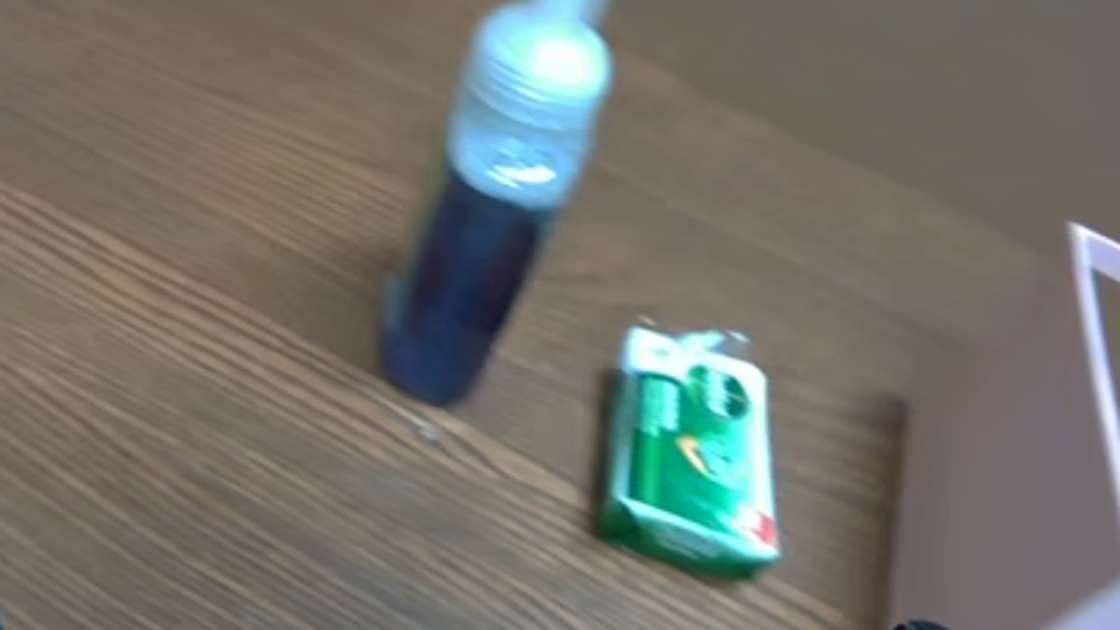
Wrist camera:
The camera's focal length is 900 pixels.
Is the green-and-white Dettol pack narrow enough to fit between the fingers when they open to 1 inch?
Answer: no
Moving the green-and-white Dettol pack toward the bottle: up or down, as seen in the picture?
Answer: up
